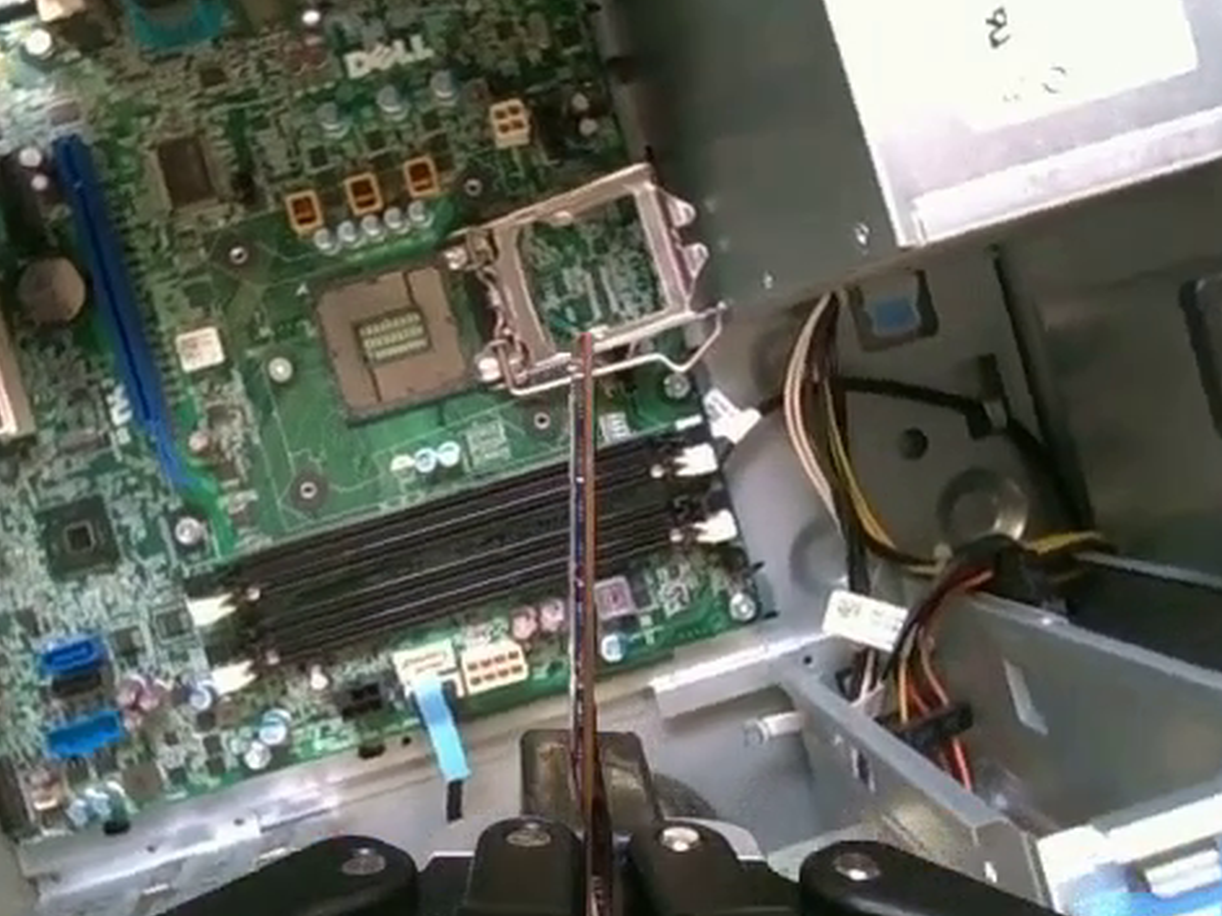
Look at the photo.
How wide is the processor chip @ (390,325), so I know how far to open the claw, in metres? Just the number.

0.039

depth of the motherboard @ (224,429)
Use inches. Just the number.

12.5

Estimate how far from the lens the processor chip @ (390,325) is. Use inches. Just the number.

12.5

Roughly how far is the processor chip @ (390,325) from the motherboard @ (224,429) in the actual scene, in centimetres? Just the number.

6.0

